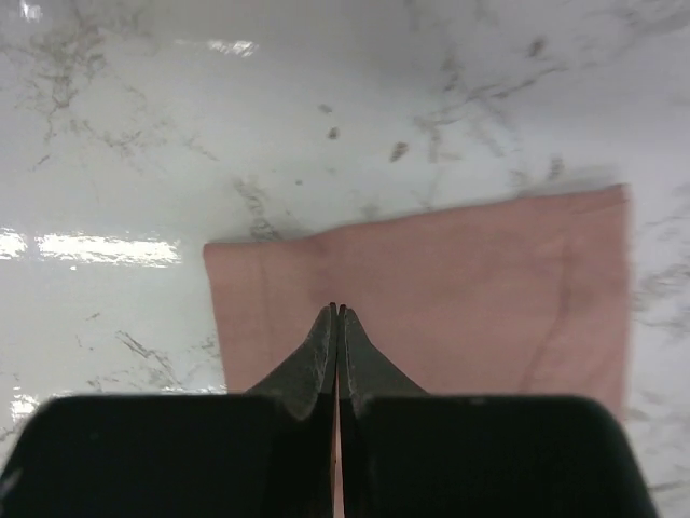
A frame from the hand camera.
the dusty-pink t-shirt located at x=464, y=283 depth from viewpoint: 23.5 centimetres.
the point at x=530, y=93 distance from viewpoint: 21.1 centimetres.
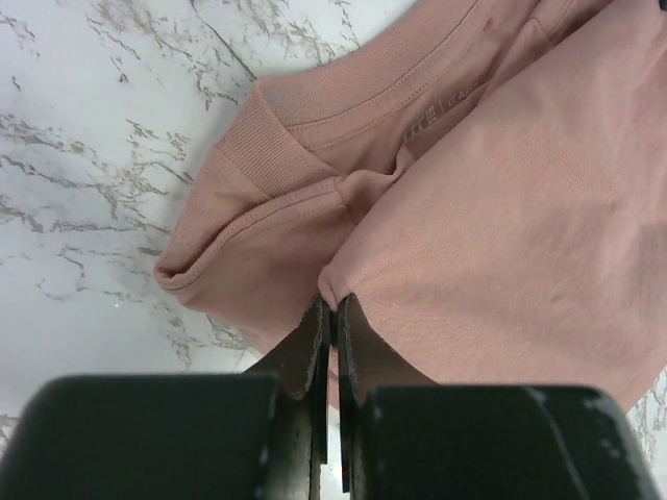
the pink t-shirt located at x=500, y=208 depth from viewpoint: 17.0 centimetres.
the point at x=236, y=24 distance from viewpoint: 14.4 centimetres.
